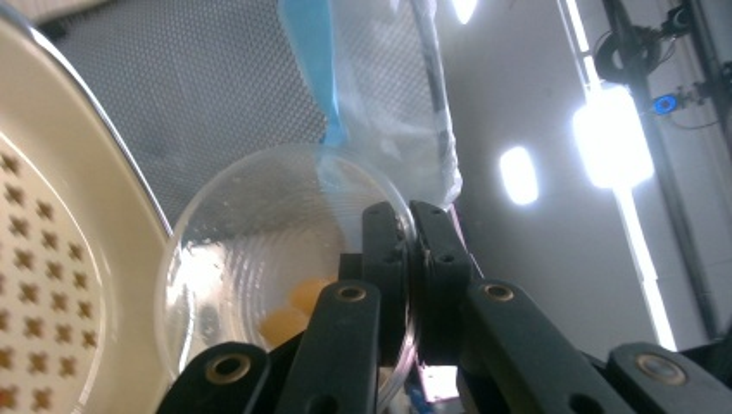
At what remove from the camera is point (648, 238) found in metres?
2.184

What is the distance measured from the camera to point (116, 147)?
0.465 ft

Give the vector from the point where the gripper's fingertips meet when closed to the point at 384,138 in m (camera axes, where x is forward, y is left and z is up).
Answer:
(0.089, -0.001, 0.043)

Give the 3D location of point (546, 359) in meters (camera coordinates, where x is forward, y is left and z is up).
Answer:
(0.053, -0.026, -0.022)

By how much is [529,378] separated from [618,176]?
8.490ft

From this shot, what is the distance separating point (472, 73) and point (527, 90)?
527 mm

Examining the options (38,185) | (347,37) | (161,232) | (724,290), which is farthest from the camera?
(724,290)

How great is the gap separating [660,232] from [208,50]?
8.599 ft

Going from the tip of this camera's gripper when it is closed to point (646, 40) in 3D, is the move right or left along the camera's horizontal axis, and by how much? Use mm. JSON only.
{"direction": "right", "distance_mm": 1397}

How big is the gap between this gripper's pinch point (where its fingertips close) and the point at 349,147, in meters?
0.099

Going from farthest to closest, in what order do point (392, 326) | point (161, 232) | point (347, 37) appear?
point (347, 37) > point (161, 232) > point (392, 326)

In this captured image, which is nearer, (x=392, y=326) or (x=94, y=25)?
(x=392, y=326)

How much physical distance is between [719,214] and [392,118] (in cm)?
260.9

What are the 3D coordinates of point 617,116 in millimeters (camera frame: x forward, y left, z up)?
(2060, -1392, 500)

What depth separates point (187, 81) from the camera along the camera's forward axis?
206 millimetres

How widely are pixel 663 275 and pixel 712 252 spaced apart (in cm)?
25.5

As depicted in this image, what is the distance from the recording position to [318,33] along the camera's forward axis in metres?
0.170

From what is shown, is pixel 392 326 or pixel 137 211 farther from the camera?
pixel 137 211

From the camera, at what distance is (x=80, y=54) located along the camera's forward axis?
0.212m

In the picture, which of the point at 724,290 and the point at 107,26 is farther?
the point at 724,290

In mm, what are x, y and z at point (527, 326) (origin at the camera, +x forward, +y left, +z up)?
(60, -26, -19)

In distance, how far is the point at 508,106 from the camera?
2.724 metres

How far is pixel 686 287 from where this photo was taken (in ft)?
6.993

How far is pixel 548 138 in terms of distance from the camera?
2.529m

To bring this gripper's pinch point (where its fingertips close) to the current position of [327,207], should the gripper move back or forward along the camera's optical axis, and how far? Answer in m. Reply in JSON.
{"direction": "forward", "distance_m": 0.043}

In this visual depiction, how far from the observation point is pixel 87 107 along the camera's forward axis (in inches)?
5.23

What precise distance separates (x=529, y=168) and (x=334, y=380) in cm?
302.1
